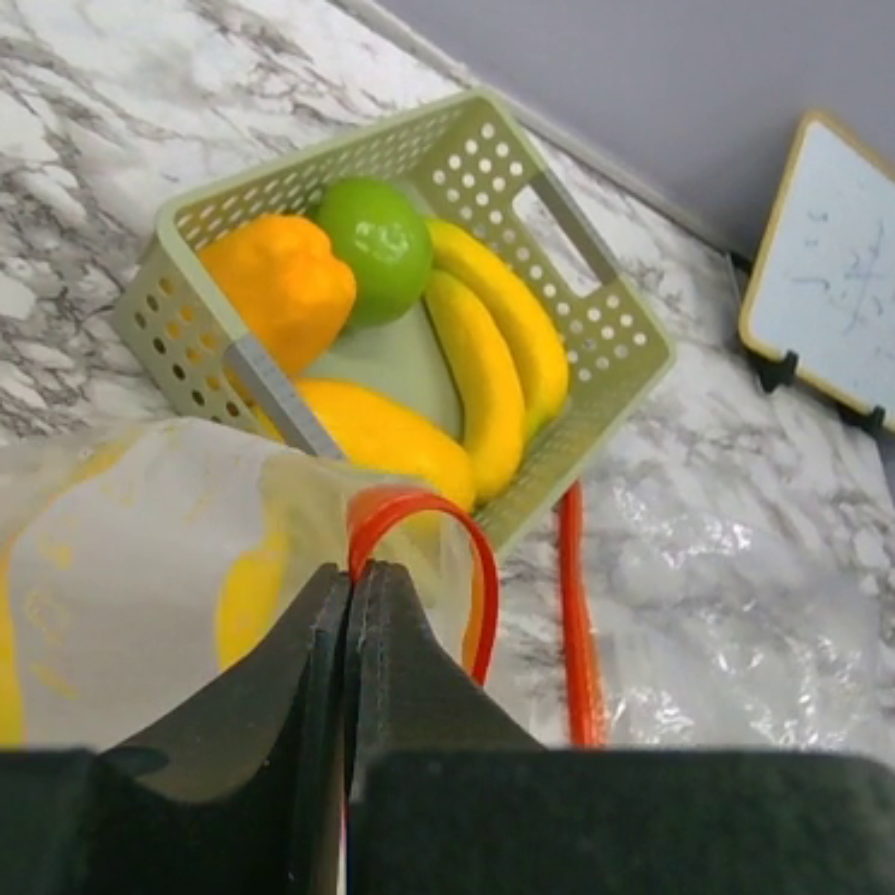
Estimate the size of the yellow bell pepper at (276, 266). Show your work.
True span ~ 6.2 cm
Edge pixels: (245, 223), (331, 340)
Apparent span = sqrt((331 - 245)**2 + (340 - 223)**2) = 145 px
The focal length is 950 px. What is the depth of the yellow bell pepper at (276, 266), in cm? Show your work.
Distance from the camera = focal length * true span / apparent span = 950 * 6.2 / 145 = 40.6 cm
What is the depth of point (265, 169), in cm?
42.3
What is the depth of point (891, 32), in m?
0.734
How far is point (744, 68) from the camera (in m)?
0.763
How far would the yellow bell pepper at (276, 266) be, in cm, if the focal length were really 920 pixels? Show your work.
Distance from the camera = focal length * true span / apparent span = 920 * 6.2 / 145 = 39.3 cm
